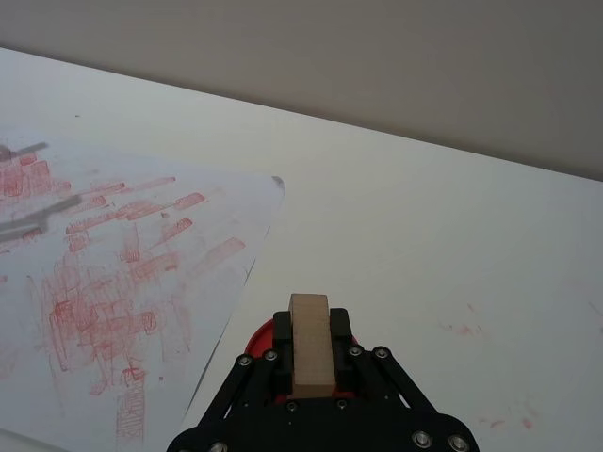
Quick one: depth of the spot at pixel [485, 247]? The camera is 10 in from the spot at pixel [485, 247].
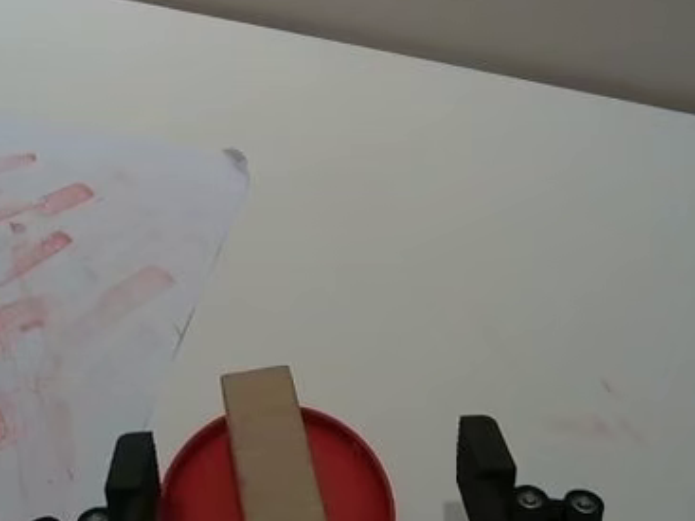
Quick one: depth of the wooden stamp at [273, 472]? The camera is 7 in from the wooden stamp at [273, 472].
